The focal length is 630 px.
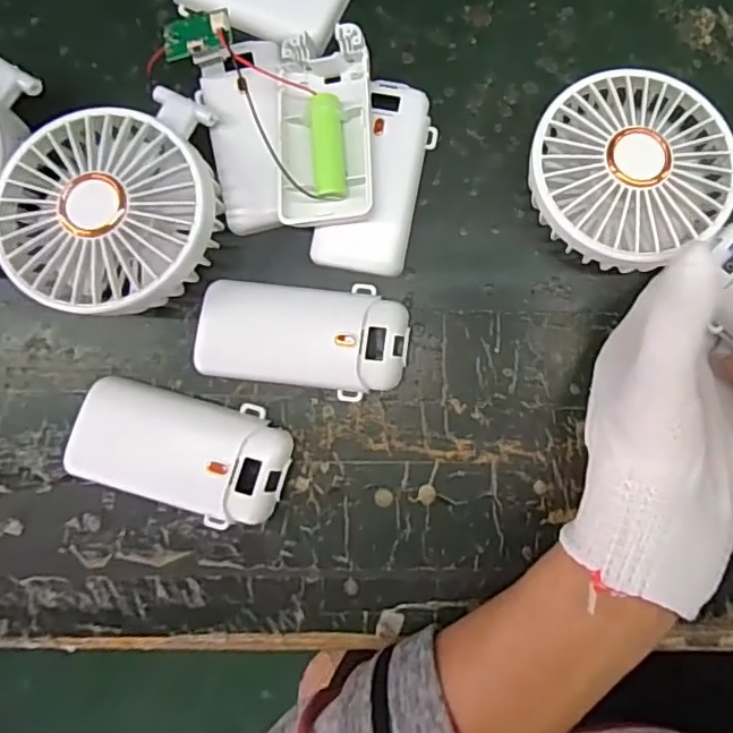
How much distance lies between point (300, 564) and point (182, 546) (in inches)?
2.05

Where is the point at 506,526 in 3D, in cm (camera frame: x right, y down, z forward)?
(6.5, 6.7, 29.5)

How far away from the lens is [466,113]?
0.964 feet

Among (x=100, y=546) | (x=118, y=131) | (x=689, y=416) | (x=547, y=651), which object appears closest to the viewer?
(x=689, y=416)

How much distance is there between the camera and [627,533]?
225 mm

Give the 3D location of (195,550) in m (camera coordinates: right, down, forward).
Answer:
(-0.070, 0.074, 0.315)

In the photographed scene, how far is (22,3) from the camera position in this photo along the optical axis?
32.7 cm

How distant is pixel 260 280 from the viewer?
305 mm

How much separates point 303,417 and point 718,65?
269mm

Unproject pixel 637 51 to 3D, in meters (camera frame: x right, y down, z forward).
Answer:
(0.138, -0.159, 0.281)

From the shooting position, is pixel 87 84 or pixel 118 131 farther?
pixel 87 84

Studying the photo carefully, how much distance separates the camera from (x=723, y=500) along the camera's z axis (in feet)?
0.762

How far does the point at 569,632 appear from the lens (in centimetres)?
24.0

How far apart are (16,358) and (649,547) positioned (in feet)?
0.932

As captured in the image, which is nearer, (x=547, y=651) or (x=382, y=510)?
(x=547, y=651)

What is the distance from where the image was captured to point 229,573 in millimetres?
313

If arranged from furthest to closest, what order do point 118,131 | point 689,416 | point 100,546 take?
point 100,546 → point 118,131 → point 689,416

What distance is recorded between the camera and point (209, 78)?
0.993ft

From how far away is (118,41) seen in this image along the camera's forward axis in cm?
31.6

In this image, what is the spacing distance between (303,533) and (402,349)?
0.090 metres

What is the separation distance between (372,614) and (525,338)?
13.5cm

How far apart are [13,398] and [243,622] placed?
5.72 inches

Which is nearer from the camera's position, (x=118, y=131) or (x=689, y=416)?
(x=689, y=416)
